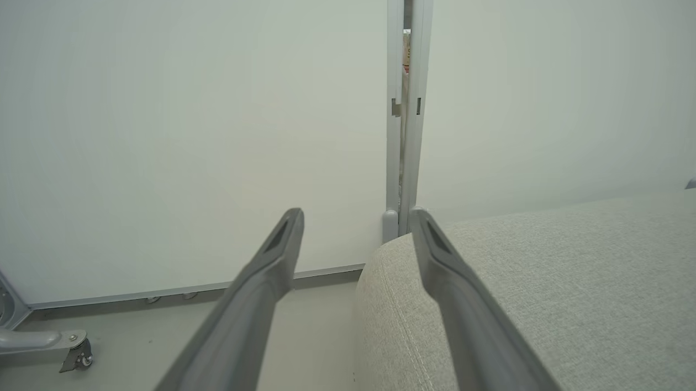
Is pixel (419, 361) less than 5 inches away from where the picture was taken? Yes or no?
No.
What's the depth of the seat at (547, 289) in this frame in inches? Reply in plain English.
10.2 inches or so.
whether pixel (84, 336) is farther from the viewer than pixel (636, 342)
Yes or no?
Yes.
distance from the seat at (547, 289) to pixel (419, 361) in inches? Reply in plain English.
I'd say 5.8 inches.
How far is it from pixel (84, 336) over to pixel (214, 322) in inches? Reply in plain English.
I'd say 32.4 inches.
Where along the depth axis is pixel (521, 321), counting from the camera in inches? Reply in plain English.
Around 9.1 inches.
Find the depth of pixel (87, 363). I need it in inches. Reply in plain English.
Roughly 22.3 inches.
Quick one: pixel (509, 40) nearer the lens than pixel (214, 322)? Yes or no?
No.
